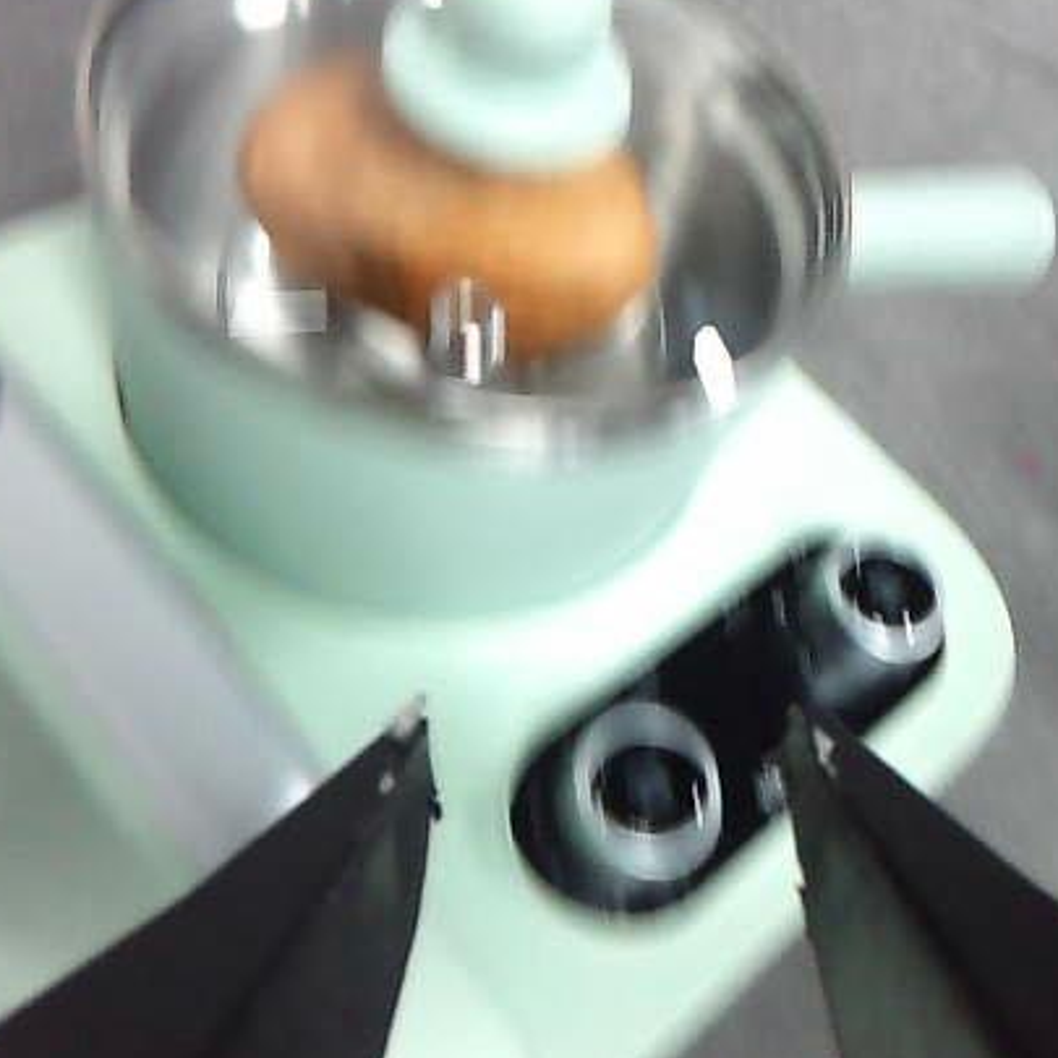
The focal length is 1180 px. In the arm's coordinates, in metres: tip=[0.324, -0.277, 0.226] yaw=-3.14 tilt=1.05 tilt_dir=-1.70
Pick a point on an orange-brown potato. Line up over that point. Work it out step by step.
Orange-brown potato: at (442, 202)
Going straight down, the gripper lands at: (482, 1025)
Error right in the picture ≈ -0.026 m
Error up in the picture ≈ 0.146 m
Picture right, in the arm's axes = (cos(yaw), sin(yaw)) = (cos(-3.14), sin(-3.14)) = (-1.000, -0.002)
Picture up, in the arm's axes = (-sin(yaw), cos(yaw)) = (0.002, -1.000)
Move = error right × picture right + error up × picture up = -0.026 × (-1.000, -0.002) + 0.146 × (0.002, -1.000) = (0.026, -0.146) m
Target = tip + move = (0.324, -0.277) + (0.026, -0.146) = (0.350, -0.423) m
Distance to move = √(0.026² + (-0.146)²) = 0.148 m
Lined up before moving (within 0.02 m)? 0.148 ≥ 0.02, so no
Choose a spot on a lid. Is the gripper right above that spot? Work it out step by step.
Lid: at (510, 50)
Going straight down, the gripper lands at: (482, 1025)
Error right in the picture ≈ -0.017 m (as if seen from straight overhead; perspective puts the point's pixel right of the landing spot)
Error up in the picture ≈ 0.145 m
Picture right, in the arm's axes = (cos(yaw), sin(yaw)) = (cos(-3.14), sin(-3.14)) = (-1.000, -0.002)
Picture up, in the arm's axes = (-sin(yaw), cos(yaw)) = (0.002, -1.000)
Move = error right × picture right + error up × picture up = -0.017 × (-1.000, -0.002) + 0.145 × (0.002, -1.000) = (0.017, -0.145) m
Target = tip + move = (0.324, -0.277) + (0.017, -0.145) = (0.341, -0.422) m
Distance to move = √(0.017² + (-0.145)²) = 0.146 m
Lined up (within 0.02 m)? 0.146 ≥ 0.02, so no
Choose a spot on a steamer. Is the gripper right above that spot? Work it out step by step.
Steamer: at (385, 466)
Going straight down, the gripper lands at: (482, 1025)
Error right in the picture ≈ -0.030 m
Error up in the picture ≈ 0.083 m
Picture right, in the arm's axes = (cos(yaw), sin(yaw)) = (cos(-3.14), sin(-3.14)) = (-1.000, -0.002)
Picture up, in the arm's axes = (-sin(yaw), cos(yaw)) = (0.002, -1.000)
Move = error right × picture right + error up × picture up = -0.030 × (-1.000, -0.002) + 0.083 × (0.002, -1.000) = (0.030, -0.083) m
Target = tip + move = (0.324, -0.277) + (0.030, -0.083) = (0.354, -0.360) m
Distance to move = √(0.030² + (-0.083)²) = 0.088 m
Lined up (within 0.02 m)? 0.088 ≥ 0.02, so no
